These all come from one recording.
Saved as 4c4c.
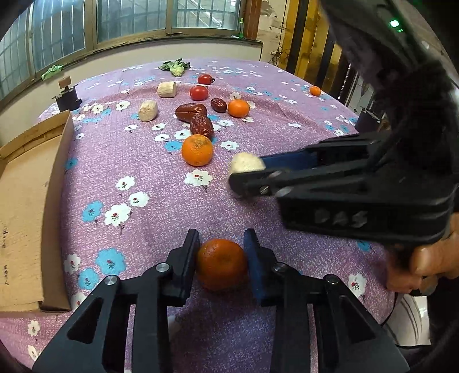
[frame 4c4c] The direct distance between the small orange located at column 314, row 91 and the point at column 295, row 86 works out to 70 mm.
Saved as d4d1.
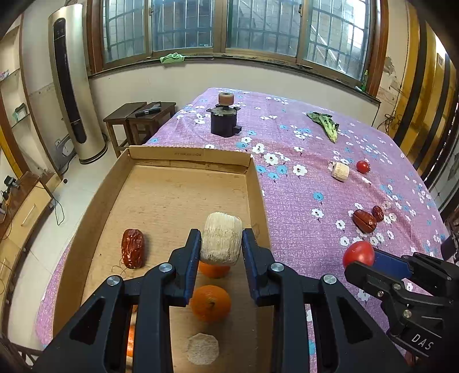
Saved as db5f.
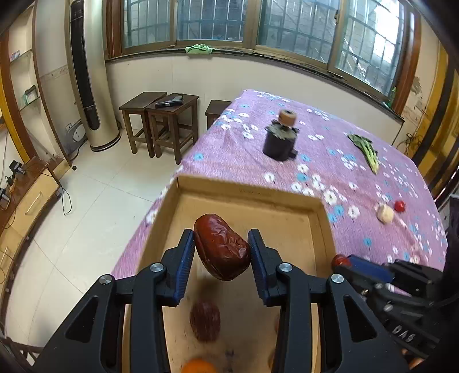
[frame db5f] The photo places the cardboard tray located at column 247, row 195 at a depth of 226 mm.
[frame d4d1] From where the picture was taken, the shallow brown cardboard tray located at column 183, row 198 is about 239 mm away.
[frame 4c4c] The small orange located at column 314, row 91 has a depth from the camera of 411 mm.
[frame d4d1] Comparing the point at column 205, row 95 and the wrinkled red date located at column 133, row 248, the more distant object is the point at column 205, row 95.
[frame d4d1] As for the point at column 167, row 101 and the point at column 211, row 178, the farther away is the point at column 167, row 101.
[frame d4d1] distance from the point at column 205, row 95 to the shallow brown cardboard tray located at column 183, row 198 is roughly 493 mm
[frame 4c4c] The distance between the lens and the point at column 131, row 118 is 240 mm.
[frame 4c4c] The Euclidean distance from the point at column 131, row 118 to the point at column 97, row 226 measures 189 mm.
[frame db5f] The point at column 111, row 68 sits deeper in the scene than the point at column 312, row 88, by 218 mm.
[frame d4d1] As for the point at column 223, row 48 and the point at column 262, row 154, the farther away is the point at column 223, row 48.
